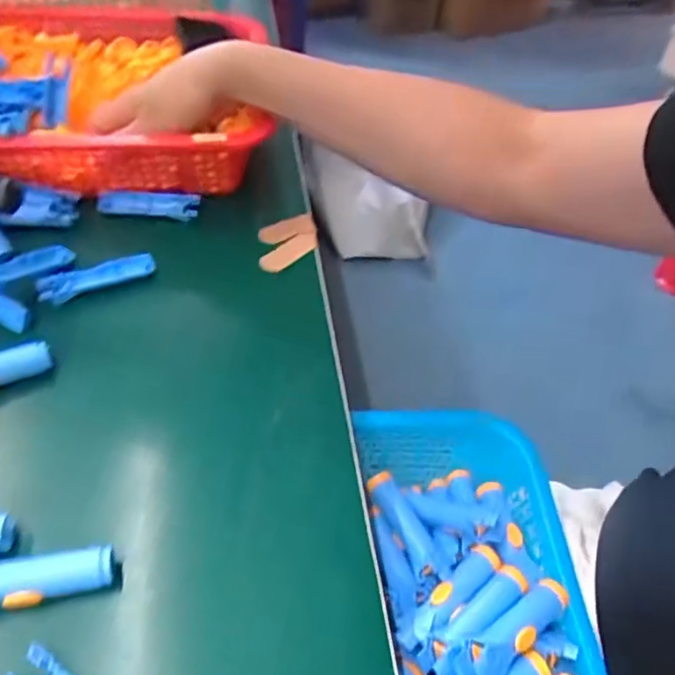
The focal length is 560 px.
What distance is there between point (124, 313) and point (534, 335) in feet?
3.705

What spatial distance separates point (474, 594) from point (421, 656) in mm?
49

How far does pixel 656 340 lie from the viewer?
1309mm

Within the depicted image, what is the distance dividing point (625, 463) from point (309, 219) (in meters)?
1.220

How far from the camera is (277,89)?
393 millimetres

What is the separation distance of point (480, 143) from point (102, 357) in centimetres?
30.3

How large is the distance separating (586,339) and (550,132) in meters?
1.089

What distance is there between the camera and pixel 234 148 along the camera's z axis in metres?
0.423

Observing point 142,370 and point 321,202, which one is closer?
point 142,370

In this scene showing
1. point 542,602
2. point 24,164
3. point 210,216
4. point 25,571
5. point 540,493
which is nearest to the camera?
point 25,571

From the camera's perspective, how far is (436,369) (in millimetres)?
1374

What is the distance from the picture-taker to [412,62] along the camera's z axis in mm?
2419

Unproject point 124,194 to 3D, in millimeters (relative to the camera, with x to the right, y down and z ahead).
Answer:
(-166, -110, 442)

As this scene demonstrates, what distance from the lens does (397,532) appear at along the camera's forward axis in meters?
0.368

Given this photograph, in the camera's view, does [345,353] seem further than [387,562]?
Yes

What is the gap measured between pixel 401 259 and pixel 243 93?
47.19 inches

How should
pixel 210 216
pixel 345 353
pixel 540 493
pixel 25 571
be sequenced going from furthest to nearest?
pixel 345 353 > pixel 210 216 > pixel 540 493 > pixel 25 571

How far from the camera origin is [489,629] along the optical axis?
0.298 m

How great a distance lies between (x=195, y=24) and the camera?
1.727ft

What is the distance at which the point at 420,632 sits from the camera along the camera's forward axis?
11.86 inches

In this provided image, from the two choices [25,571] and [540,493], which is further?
[540,493]

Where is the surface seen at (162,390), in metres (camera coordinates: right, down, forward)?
(-0.137, 0.043, 0.435)

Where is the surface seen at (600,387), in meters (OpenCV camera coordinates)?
(0.628, 0.126, 1.353)
